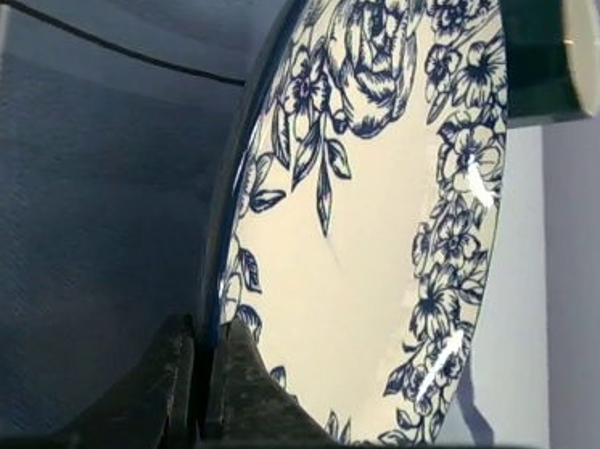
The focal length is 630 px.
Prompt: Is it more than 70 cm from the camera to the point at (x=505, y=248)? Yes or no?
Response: no

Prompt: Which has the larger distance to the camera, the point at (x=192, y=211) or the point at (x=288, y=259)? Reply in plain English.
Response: The point at (x=192, y=211), I'd say.

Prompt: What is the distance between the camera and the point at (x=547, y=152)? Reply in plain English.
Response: The point at (x=547, y=152) sits about 76.5 cm away.

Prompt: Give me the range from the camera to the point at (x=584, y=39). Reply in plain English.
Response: It's roughly 37.1 cm from the lens.

